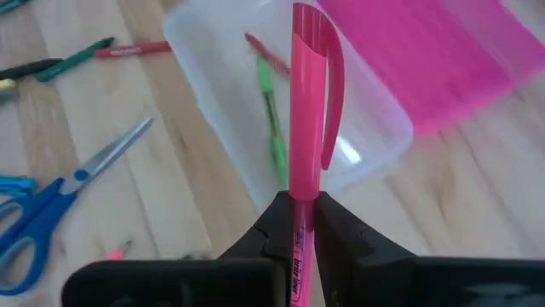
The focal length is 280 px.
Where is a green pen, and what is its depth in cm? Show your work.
Location: (44, 76)
Opposite edges: (38, 79), (113, 40)
Span in the image = √((113 - 38)² + (79 - 40)²) = 85 px
True span ≈ 8.5 cm
Depth = focal length × true span / span in the image = 280 × 8.5 / 85 = 28.0 cm
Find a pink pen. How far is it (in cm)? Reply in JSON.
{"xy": [317, 51], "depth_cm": 8.1}
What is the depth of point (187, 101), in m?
0.269
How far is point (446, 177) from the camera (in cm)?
23.4
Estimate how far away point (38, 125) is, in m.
0.272
